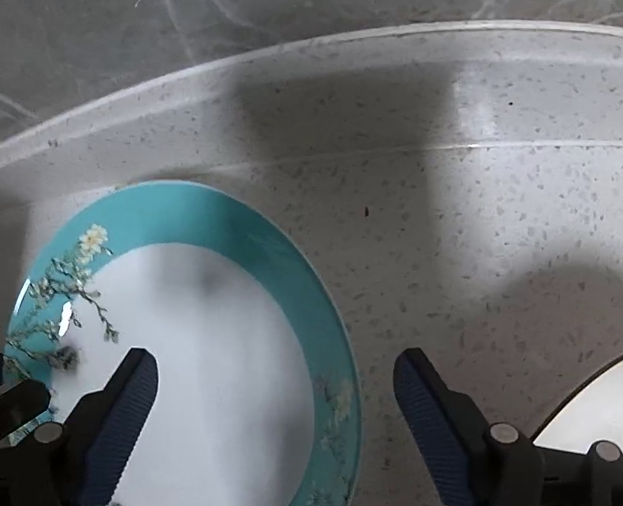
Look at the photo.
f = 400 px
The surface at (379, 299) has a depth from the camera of 16 cm.
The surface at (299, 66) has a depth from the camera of 13 cm.
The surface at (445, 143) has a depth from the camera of 17 cm.
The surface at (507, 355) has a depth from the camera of 14 cm.
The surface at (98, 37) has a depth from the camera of 12 cm.
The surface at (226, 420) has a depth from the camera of 16 cm.
